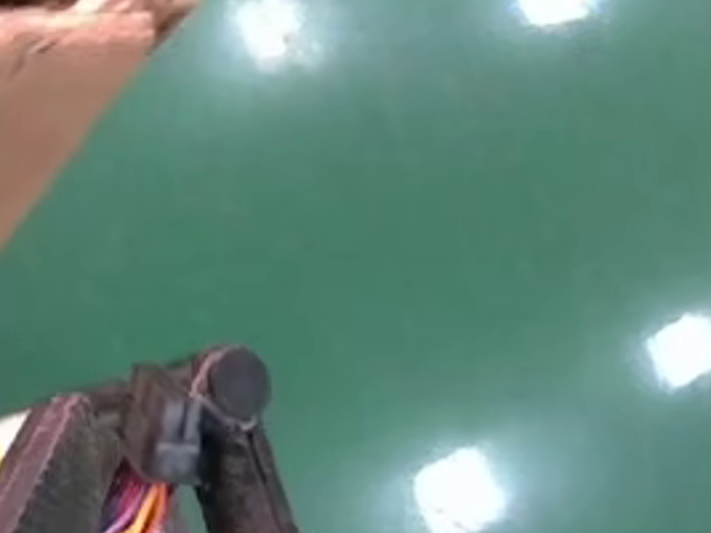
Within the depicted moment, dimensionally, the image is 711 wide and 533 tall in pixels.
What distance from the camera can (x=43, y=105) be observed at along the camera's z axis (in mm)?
313

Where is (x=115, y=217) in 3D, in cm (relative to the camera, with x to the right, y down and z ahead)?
(-31.9, -6.3, 157.1)

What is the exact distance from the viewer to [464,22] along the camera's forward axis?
6.865 ft

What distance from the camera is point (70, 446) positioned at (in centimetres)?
13.7

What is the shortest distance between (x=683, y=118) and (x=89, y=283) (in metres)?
1.414

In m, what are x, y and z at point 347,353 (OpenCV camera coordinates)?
(-0.011, 0.133, 1.753)

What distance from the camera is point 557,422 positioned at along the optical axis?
1983mm

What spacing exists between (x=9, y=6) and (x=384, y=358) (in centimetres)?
147.6

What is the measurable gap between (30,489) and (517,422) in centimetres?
184.2

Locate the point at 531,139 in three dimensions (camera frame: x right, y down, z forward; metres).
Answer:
(0.319, -0.225, 2.124)

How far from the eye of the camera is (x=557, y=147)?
2161mm

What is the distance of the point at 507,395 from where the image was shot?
6.331ft

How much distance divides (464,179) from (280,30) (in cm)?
40.2

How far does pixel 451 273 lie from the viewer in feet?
6.297

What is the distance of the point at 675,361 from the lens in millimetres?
2225

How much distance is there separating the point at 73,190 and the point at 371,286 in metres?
0.493

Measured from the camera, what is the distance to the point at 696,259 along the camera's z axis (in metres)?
2.348
